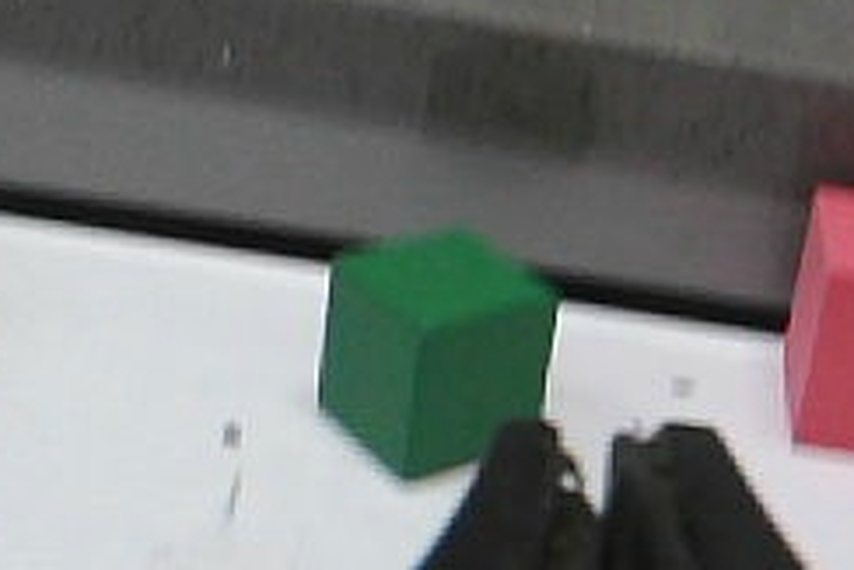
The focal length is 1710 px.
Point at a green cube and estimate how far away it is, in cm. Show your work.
Position in the image: (439, 323)
Opposite edges: (425, 472), (448, 232)
Size in pixels = sqrt((448 - 425)^2 + (472 - 232)^2) = 241 px
Actual size ≈ 7.2 cm
Distance = focal length * actual size / size in pixels = 1710 * 7.2 / 241 = 51.1 cm
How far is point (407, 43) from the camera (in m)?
0.569
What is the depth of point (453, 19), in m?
0.565
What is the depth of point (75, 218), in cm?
60.4
